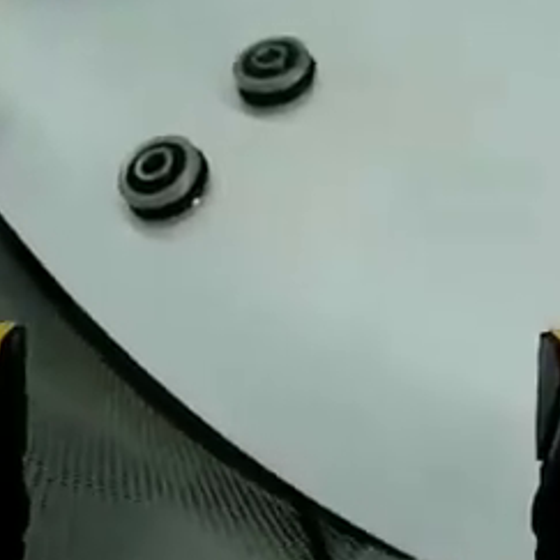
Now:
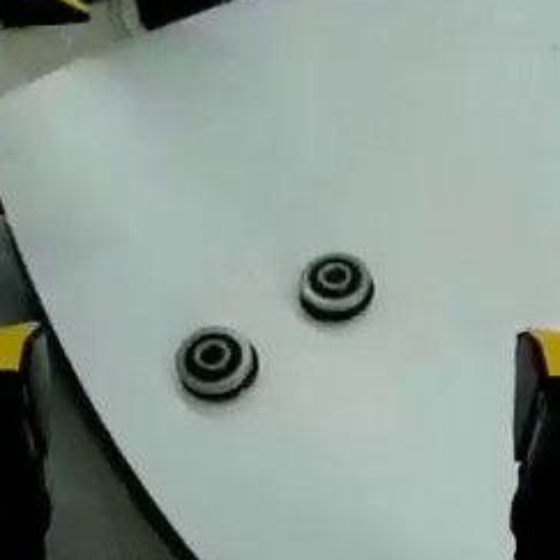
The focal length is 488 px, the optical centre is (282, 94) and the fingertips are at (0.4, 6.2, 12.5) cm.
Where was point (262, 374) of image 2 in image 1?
[211, 175]
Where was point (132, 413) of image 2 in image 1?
[84, 262]
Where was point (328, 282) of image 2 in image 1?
[262, 63]
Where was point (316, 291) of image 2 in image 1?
[252, 75]
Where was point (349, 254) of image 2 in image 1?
[281, 36]
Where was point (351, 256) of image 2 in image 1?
[284, 37]
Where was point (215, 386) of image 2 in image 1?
[162, 196]
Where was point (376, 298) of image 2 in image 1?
[318, 75]
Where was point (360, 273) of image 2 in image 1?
[297, 51]
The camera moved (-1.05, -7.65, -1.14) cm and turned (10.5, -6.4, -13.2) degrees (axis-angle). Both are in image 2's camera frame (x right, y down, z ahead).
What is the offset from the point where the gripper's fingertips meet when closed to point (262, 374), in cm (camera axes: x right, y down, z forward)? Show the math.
Same point in image 1: (211, 175)
Lens distortion: too large to triangulate
Estimated depth ≈ 23.7 cm
Right of the camera ≈ -1.1 cm
Down from the camera ≈ 15.4 cm
Offset = (right, down, depth) - fingertips = (-1.1, 15.4, 23.7) - (0.4, 6.2, 12.5) = (-1.5, 9.2, 11.2) cm
Would closing now pinch that exact spot? no
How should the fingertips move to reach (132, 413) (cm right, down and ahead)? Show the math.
Same point in image 1: (84, 262)
Lens distortion: too large to triangulate
Estimated depth ≈ 21.7 cm
Right of the camera ≈ -8.2 cm
Down from the camera ≈ 17.5 cm
Offset = (right, down, depth) - fingertips = (-8.2, 17.5, 21.7) - (0.4, 6.2, 12.5) = (-8.6, 11.3, 9.2) cm
Would closing now pinch that exact spot? no
